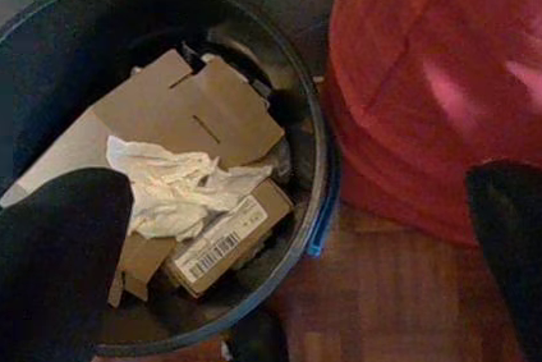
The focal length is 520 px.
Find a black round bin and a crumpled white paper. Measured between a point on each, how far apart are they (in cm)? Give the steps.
Black round bin: at (132, 156), depth ≈ 48.8 cm
Crumpled white paper: at (178, 186), depth ≈ 48.8 cm
Gap in the image plane ≈ 5.2 cm
Depth gap = 48.8 − 48.8 = 0.0 cm
Distance = √(gap in the image plane² + depth gap²) = √(5.2² + 0.0²) = 5.2 cm
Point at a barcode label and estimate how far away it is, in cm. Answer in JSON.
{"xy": [221, 244], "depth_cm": 46.4}
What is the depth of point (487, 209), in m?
0.094
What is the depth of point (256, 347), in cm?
56.2
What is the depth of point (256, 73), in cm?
46.9
